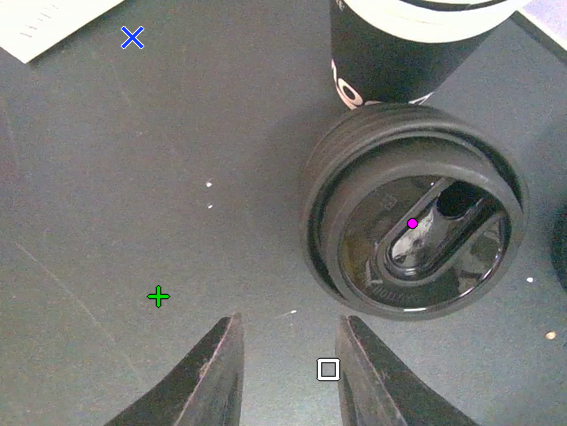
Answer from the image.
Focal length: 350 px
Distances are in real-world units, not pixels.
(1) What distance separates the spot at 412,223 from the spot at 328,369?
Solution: roughly 4.6 inches
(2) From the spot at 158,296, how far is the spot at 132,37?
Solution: About 7.1 inches, straight-line.
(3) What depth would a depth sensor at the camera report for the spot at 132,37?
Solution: It's 9.6 inches away.
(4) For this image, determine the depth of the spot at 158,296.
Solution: Roughly 8.4 inches.
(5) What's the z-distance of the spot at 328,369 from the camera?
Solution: 7.9 inches or so.
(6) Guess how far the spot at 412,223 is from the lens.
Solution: Somewhere near 5.0 inches.
